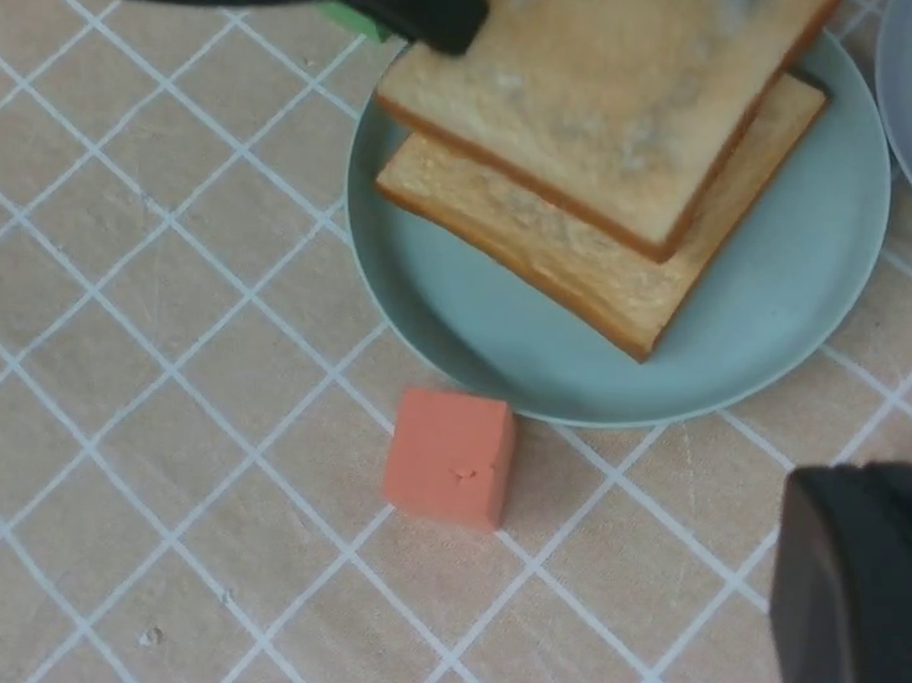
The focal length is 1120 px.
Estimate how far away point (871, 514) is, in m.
0.097
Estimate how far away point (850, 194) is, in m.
0.387
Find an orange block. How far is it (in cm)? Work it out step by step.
Position in the image: (451, 450)
Edges: (438, 518), (462, 394)
Span in the image = √((462 − 438)² + (518 − 394)²) = 126 px
True span ≈ 4.0 cm
Depth = focal length × true span / span in the image = 1120 × 4.0 / 126 = 35.6 cm
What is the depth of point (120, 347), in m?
0.423
